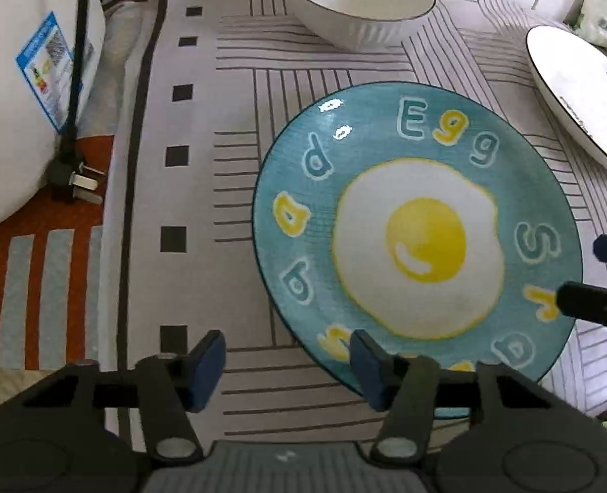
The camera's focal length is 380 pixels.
which is deeper the spot at pixel (125, 36) or the spot at pixel (339, 460) -> spot at pixel (125, 36)
If I'm looking through this camera, how far away is the teal plate located at (416, 242)? (in centimetres)
Answer 'n/a' if you can't see it. -> 20.8
How far is the spot at pixel (459, 100) located from the spot at pixel (436, 100)? (in centimetres) -> 1.5
